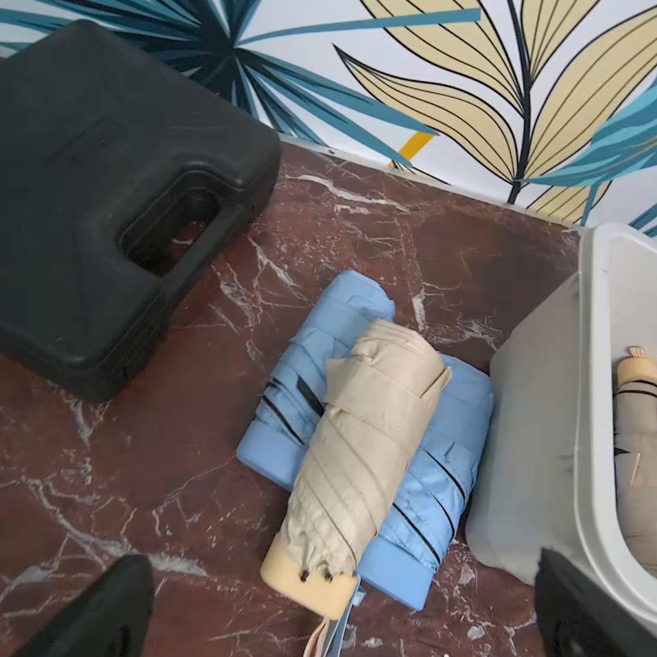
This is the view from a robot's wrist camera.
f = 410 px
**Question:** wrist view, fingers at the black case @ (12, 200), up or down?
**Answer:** Go up to aim at the black case @ (12, 200).

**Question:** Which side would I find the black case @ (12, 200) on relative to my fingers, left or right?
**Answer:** Should be left.

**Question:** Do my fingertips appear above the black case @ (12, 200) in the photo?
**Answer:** No.

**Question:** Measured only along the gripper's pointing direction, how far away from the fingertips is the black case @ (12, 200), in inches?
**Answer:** Estimated 7.4 in.

